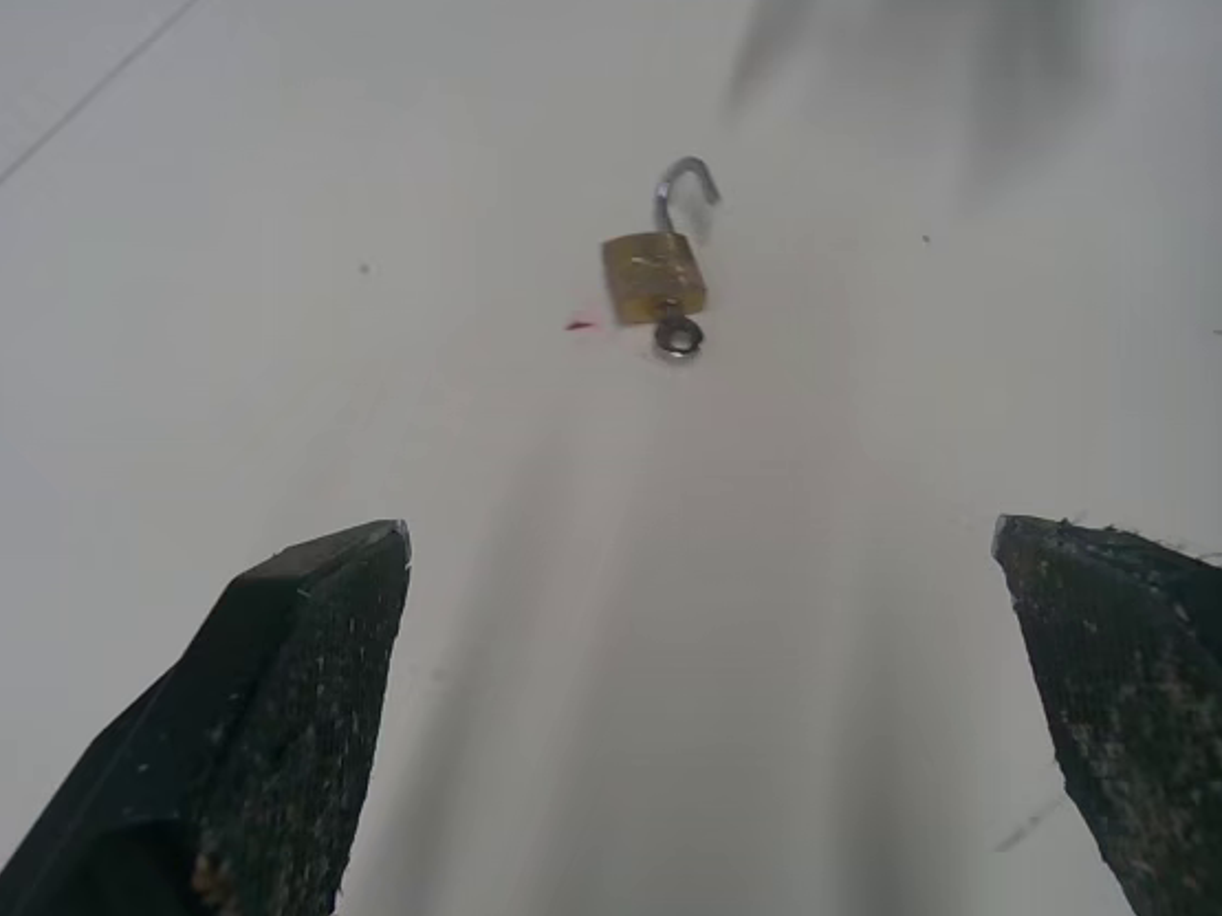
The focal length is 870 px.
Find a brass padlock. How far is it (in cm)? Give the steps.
Location: (655, 271)
Endpoints: (604, 248), (693, 258)
Size in the image = √((693 - 604)² + (258 - 248)²) = 90 px
Actual size ≈ 2.5 cm
Distance = focal length × actual size / size in the image = 870 × 2.5 / 90 = 24.2 cm
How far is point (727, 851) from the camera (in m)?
0.158
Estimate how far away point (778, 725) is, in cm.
17.0
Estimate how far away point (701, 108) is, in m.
0.271
